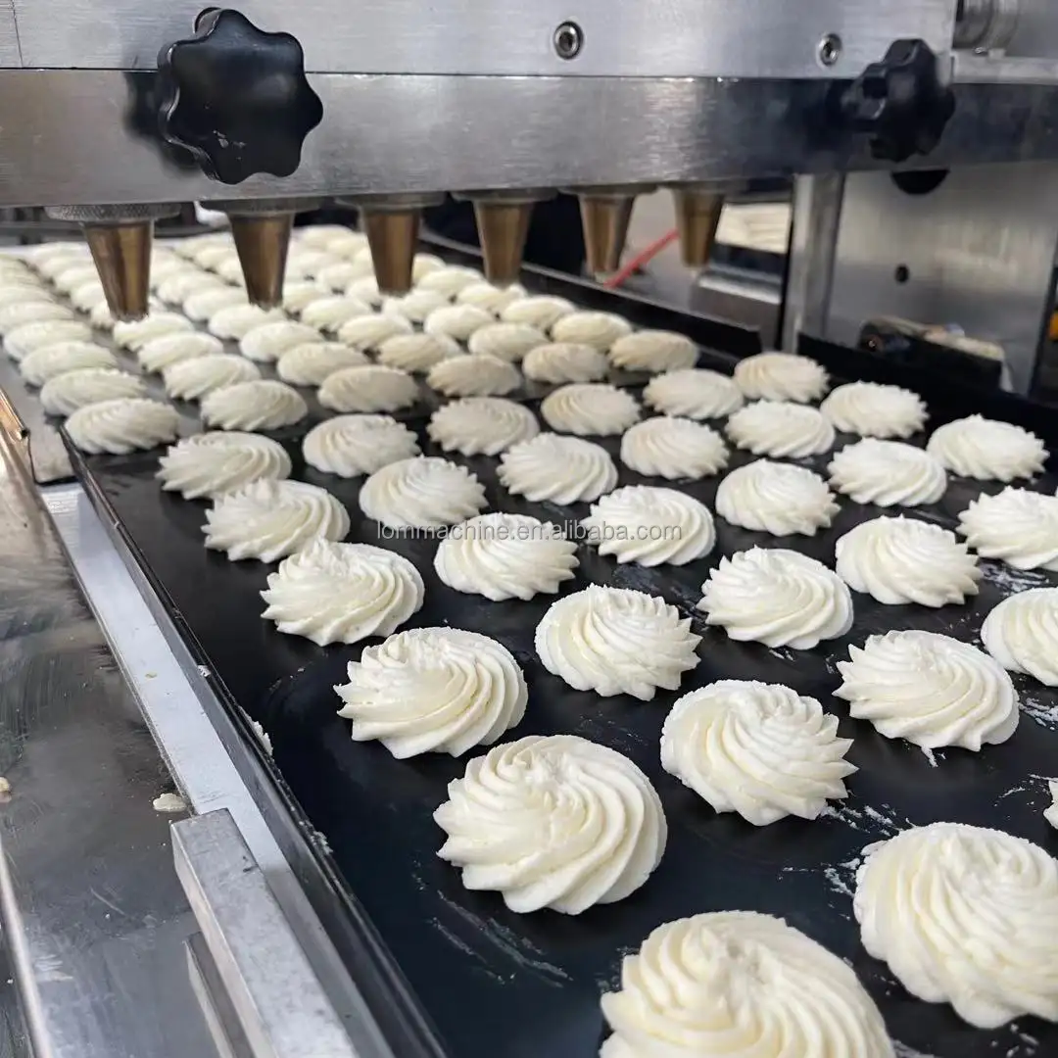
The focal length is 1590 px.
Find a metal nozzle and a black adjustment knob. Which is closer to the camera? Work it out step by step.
Metal nozzle: at (120, 250), depth ≈ 66.9 cm
Black adjustment knob: at (236, 98), depth ≈ 55.0 cm
Compare the depths: 55.0 < 66.9
Closer: black adjustment knob
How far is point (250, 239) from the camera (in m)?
0.700
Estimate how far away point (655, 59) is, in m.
0.641
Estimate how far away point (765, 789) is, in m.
0.553
